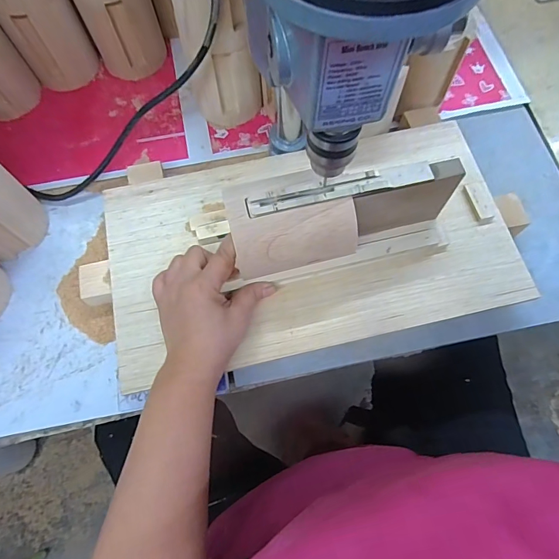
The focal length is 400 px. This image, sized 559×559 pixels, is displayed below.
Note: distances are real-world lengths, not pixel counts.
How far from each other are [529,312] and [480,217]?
0.340ft

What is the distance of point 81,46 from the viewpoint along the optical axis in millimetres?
483

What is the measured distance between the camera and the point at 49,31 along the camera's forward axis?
0.44 m

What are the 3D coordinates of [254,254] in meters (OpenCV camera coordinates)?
(-0.020, -0.020, 0.315)

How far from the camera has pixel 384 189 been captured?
31.5cm

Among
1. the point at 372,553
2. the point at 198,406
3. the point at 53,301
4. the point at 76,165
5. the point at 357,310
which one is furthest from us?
the point at 76,165

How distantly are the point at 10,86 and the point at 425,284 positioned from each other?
51.1 cm

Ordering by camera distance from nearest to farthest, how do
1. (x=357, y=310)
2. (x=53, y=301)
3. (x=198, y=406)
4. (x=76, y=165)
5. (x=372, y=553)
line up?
(x=372, y=553)
(x=198, y=406)
(x=357, y=310)
(x=53, y=301)
(x=76, y=165)

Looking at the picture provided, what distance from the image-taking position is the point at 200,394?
0.991 feet

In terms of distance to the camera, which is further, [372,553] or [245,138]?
[245,138]

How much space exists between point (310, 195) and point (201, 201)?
0.14 metres

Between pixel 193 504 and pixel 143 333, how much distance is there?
6.01 inches

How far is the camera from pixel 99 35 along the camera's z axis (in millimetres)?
471

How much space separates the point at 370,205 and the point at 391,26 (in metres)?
0.21

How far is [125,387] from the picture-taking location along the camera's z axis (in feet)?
1.15

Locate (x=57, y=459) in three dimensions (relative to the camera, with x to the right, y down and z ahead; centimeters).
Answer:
(-54.3, 44.0, 98.5)

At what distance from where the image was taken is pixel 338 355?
0.39 metres

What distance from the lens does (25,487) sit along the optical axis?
960 mm

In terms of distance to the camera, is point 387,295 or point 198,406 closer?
point 198,406

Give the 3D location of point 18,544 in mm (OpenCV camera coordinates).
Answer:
(-604, 613, 930)

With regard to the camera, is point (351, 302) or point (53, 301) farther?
point (53, 301)

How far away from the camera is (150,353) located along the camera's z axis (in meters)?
0.36

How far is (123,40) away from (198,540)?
0.51m
